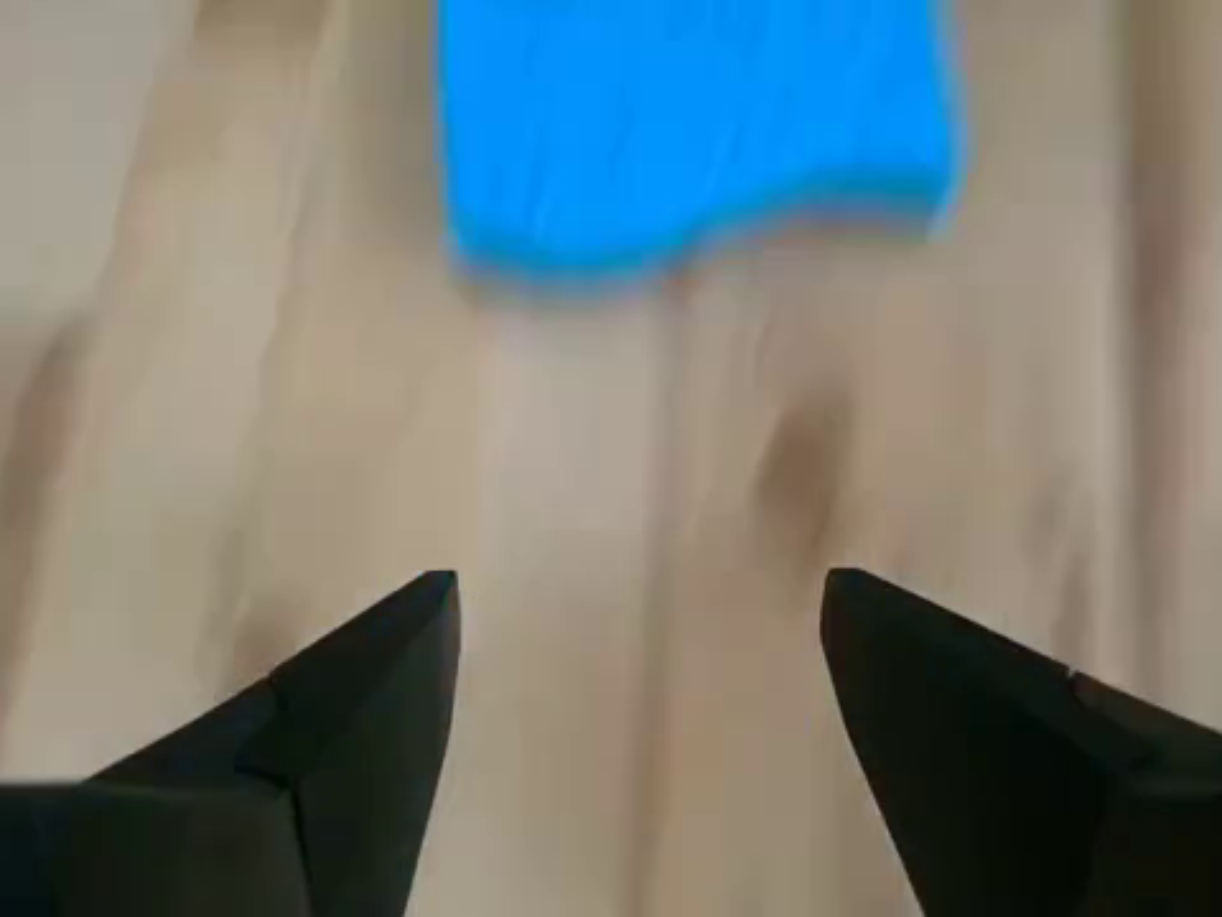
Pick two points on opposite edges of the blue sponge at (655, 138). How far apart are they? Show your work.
Actual span ≈ 10.3 cm
Endpoints: (444, 138), (953, 138)
Apparent span = 953 − 444 = 509 px
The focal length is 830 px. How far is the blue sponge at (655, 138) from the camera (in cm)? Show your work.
Depth = focal length × actual span / apparent span = 830 × 10.3 / 509 = 16.8 cm
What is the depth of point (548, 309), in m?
0.177
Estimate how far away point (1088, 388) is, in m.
0.171
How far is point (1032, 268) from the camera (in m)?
0.176
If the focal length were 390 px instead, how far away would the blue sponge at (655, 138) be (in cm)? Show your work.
Depth = focal length × actual span / apparent span = 390 × 10.3 / 509 = 7.9 cm
